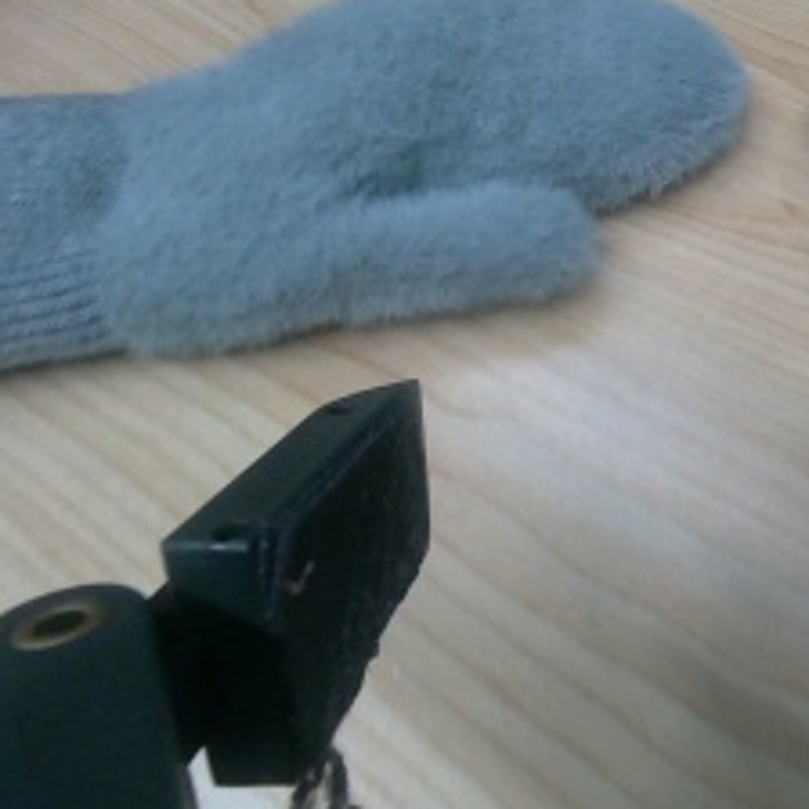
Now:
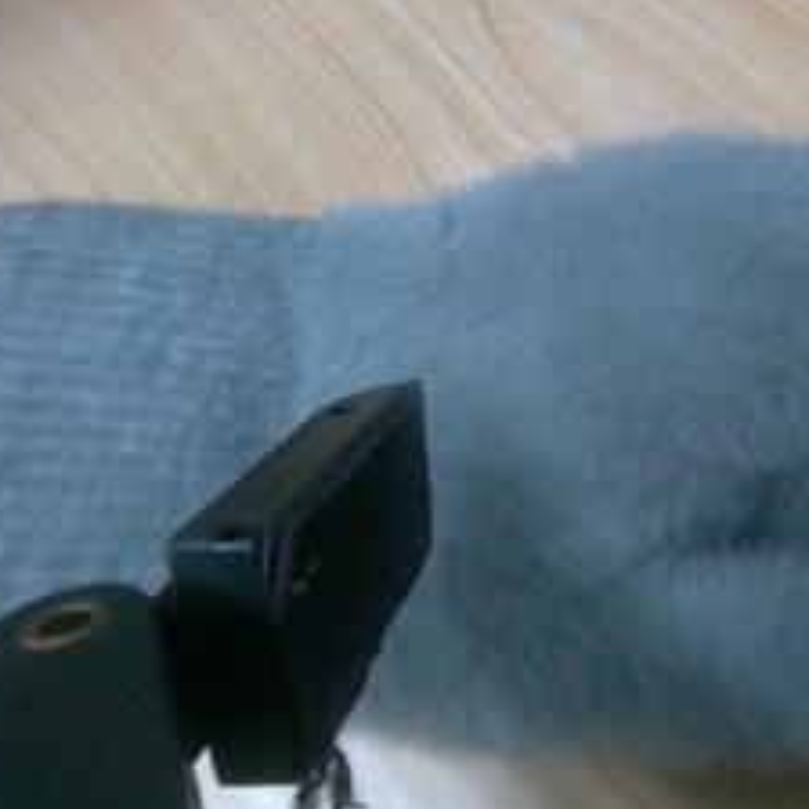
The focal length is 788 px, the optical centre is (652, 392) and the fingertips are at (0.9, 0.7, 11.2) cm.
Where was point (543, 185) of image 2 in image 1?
[271, 39]
